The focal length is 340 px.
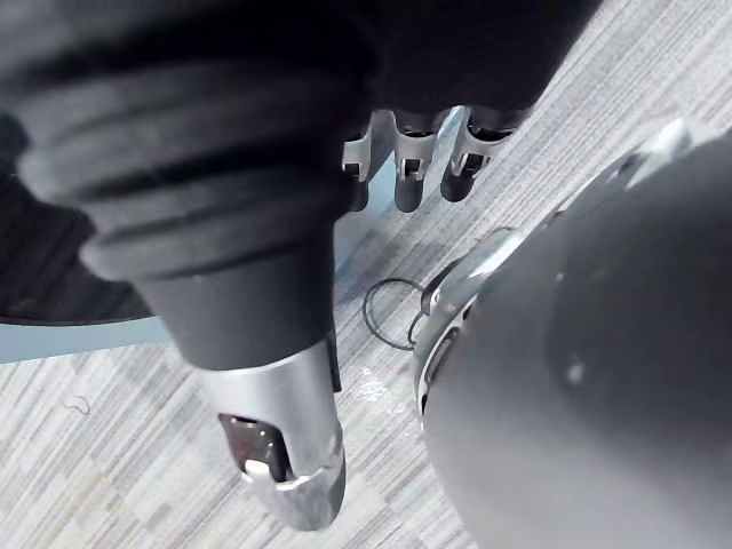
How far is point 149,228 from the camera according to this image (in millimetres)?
49

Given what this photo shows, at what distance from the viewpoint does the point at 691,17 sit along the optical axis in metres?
0.49

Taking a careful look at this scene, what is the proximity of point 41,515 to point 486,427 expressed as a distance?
1210 millimetres

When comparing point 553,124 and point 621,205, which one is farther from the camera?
point 553,124

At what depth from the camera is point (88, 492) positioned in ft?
2.60

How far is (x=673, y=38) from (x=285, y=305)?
0.75 meters

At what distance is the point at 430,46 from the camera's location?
0.07 m

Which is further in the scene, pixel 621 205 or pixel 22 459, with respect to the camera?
pixel 22 459

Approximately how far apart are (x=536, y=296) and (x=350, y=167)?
9.4cm

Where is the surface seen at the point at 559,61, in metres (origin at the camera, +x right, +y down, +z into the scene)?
(0.048, -0.054, 0.082)

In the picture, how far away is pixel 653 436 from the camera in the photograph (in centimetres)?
6.1

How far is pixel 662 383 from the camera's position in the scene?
6.1 centimetres

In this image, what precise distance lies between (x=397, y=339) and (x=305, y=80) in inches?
22.62

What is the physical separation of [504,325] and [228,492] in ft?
2.56

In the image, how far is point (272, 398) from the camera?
63 millimetres

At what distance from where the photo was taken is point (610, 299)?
0.248 feet

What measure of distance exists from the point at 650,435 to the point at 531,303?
0.04 meters

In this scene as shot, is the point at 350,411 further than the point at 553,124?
Yes

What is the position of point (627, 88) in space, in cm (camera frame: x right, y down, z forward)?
(40.3, -29.8, 51.1)

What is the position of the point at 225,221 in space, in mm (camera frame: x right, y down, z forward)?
(-18, -9, 48)

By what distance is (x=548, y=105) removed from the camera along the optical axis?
0.53m

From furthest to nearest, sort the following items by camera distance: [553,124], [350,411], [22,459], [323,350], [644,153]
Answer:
[22,459] > [350,411] > [553,124] > [644,153] > [323,350]

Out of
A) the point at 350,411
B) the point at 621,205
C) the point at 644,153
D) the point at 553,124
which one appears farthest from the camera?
the point at 350,411
